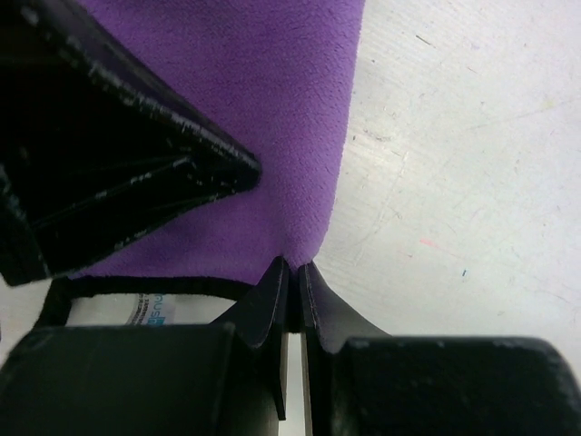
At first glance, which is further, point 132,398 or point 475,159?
point 475,159

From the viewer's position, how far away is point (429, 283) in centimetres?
22.5

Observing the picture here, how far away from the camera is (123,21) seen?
0.144 m

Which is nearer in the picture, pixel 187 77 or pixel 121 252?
pixel 187 77

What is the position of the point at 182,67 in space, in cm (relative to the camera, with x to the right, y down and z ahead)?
(-4.7, -6.3, 14.2)

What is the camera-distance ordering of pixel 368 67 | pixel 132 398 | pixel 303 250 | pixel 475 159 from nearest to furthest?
pixel 132 398 → pixel 303 250 → pixel 368 67 → pixel 475 159

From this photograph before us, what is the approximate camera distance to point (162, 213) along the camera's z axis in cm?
12.5

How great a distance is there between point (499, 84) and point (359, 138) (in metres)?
0.093

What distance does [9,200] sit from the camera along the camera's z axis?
0.258 feet

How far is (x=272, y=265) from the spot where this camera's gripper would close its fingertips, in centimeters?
1.7

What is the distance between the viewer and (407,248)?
21.7cm

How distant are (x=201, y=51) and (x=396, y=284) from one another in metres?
0.165

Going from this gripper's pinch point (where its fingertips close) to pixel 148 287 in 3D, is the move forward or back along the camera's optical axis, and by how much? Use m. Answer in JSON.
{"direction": "forward", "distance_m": 0.031}

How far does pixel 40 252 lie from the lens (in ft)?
0.311

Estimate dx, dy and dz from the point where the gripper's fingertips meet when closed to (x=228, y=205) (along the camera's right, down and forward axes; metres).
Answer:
(-0.029, -0.026, 0.007)

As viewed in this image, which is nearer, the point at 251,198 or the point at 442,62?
the point at 251,198

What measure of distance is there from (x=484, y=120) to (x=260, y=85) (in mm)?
148

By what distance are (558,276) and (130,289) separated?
0.272m

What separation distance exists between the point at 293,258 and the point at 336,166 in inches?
1.53

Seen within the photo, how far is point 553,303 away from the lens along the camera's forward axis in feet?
0.807

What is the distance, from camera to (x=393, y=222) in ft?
0.696

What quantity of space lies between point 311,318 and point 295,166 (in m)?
0.064

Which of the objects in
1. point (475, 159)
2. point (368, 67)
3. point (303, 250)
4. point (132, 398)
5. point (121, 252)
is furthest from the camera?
point (475, 159)

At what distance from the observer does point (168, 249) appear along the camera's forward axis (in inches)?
6.59

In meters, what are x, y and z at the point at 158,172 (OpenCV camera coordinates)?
(-0.043, -0.016, 0.111)

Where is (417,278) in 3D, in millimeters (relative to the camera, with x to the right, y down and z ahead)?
(74, 34, 222)

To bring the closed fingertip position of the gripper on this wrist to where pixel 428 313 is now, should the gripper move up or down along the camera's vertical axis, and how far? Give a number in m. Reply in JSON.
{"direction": "down", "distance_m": 0.040}
